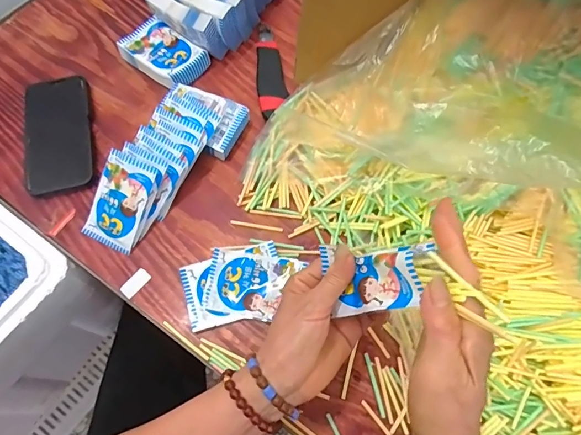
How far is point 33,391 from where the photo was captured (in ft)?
1.72

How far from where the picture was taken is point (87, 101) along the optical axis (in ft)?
1.78

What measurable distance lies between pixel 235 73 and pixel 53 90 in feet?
0.78

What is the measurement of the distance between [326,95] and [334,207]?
0.15m

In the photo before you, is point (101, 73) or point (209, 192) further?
point (101, 73)

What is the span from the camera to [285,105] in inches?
20.53

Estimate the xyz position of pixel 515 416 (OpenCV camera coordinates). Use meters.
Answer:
(0.208, 0.184, 0.387)

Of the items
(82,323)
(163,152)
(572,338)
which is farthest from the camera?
(82,323)

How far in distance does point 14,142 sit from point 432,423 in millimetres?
563

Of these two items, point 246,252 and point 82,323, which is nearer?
point 246,252

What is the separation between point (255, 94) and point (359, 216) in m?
0.22

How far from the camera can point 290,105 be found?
20.53 inches

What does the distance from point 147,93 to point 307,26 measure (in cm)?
24.3

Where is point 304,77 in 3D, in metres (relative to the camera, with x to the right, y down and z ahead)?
(0.017, -0.171, 0.510)

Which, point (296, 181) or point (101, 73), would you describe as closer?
point (296, 181)

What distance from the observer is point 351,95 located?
18.38 inches

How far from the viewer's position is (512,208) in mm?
427

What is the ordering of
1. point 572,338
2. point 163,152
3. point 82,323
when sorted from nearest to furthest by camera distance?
point 572,338
point 163,152
point 82,323

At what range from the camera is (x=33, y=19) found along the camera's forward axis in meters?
0.62

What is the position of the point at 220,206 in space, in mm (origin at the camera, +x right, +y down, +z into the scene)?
(-84, -13, 500)

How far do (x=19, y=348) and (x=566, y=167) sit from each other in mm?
548

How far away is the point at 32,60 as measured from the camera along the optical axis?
0.59 m

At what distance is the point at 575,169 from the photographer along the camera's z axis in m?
0.31
